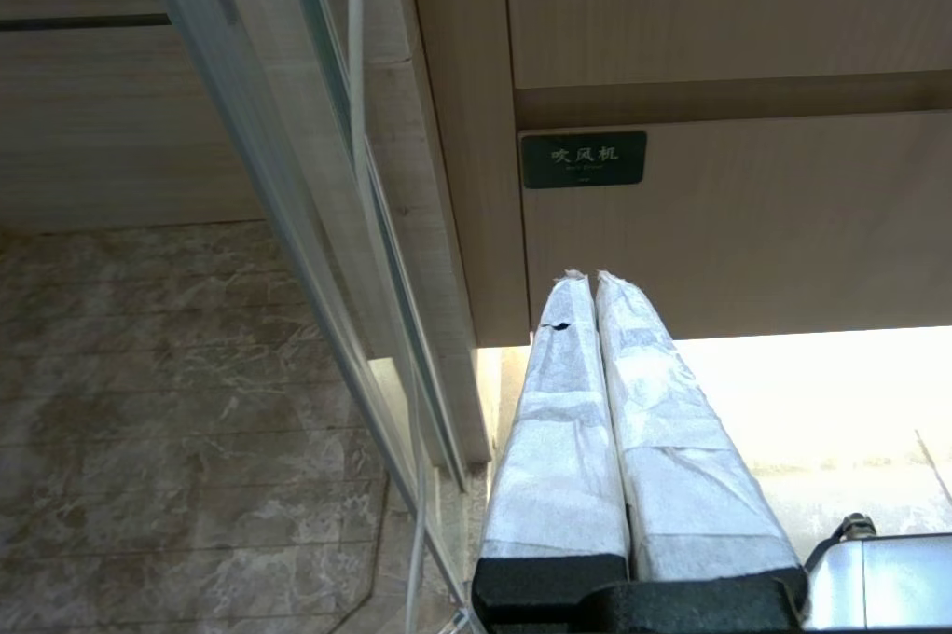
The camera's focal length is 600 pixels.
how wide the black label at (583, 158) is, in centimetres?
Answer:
4.6 centimetres.
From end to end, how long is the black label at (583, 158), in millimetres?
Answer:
101 millimetres.
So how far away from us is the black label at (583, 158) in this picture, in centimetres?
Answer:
48.6 centimetres.
